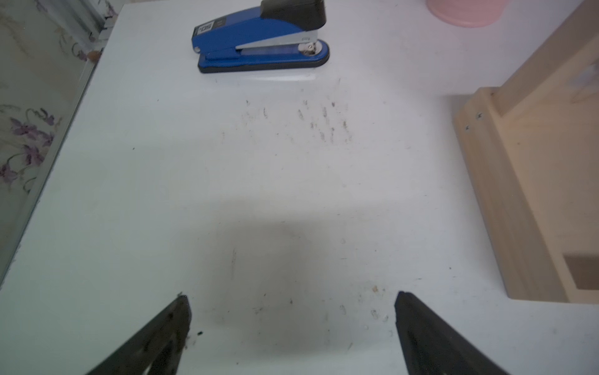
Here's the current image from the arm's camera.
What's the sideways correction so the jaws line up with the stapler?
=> left 3.2 cm
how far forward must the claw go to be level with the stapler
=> 19.8 cm
